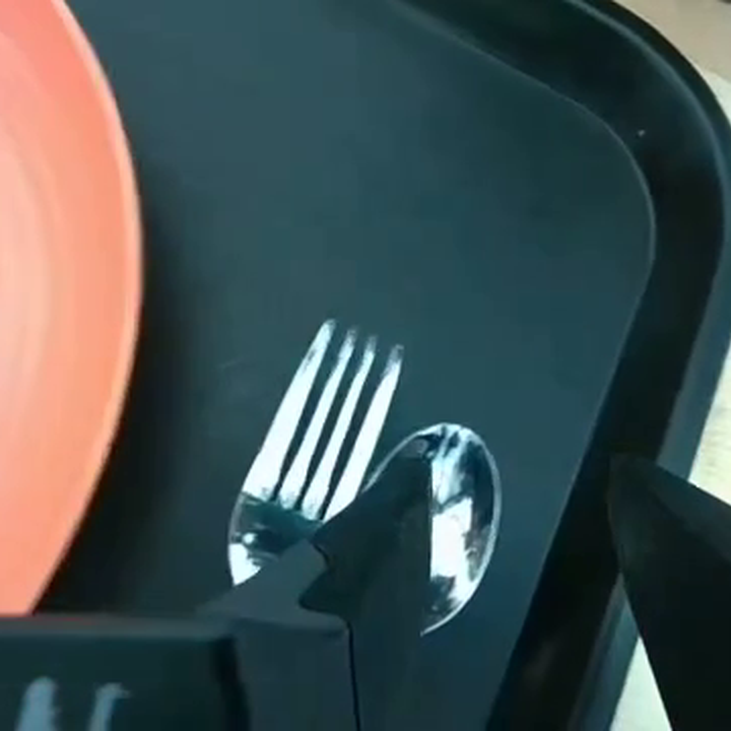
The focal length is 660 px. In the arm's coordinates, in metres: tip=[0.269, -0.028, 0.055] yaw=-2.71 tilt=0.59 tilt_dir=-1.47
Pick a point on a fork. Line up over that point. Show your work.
Fork: pixel (287, 500)
Where the gripper would land: (444, 487)
Error right in the image: about -0.039 m
Error up in the image: about -0.003 m
Image right, in the arm's axes = (cos(yaw), sin(yaw)) = (cos(-2.71), sin(-2.71)) = (-0.908, -0.418)
Image up, in the arm's axes = (-sin(yaw), cos(yaw)) = (0.418, -0.908)
Move = error right * image right + error up * image up = -0.039 * (-0.908, -0.418) + (-0.003) * (0.418, -0.908) = (0.034, 0.019) m
Goal = tip + move = (0.269, -0.028) + (0.034, 0.019) = (0.303, -0.009) m
Distance to move = sqrt(0.034^2 + 0.019^2) = 0.039 m
Lined up before the move (within 0.02 m)? 0.039 >= 0.02, so no
